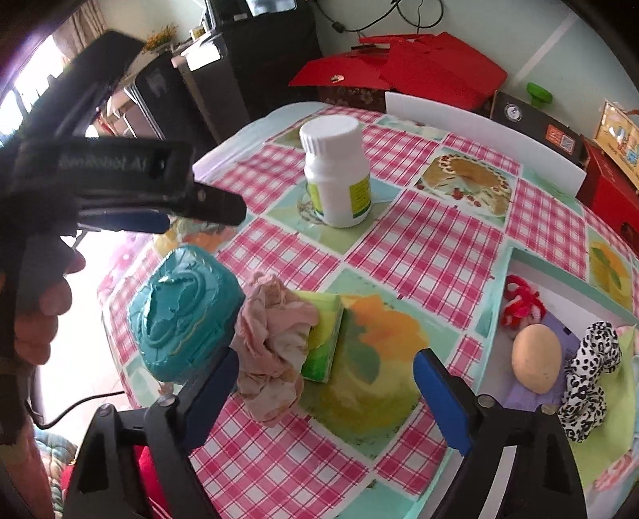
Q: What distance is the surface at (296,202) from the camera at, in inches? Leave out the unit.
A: 10.9
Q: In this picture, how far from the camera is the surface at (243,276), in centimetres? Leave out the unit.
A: 23.6
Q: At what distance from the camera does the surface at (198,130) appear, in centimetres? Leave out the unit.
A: 55.2
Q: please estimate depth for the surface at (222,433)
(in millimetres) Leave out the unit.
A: 159
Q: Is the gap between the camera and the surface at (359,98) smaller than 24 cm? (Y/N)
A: N
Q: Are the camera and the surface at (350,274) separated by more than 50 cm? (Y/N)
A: N
